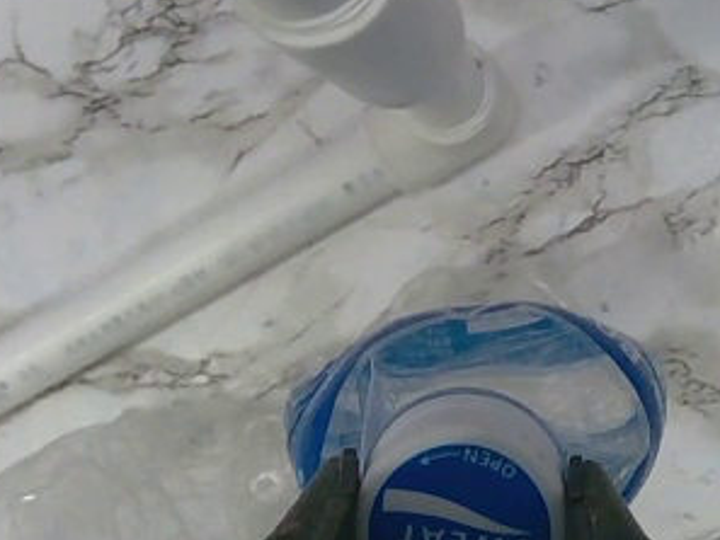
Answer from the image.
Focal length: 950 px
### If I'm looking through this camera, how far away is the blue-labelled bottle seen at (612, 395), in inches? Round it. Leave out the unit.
7

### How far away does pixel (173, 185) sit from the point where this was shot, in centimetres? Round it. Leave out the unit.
38

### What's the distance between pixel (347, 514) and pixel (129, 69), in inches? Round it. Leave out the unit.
12

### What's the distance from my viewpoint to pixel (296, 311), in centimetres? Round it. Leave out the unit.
36

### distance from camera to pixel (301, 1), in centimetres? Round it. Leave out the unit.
16

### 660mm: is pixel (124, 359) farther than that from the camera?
No.

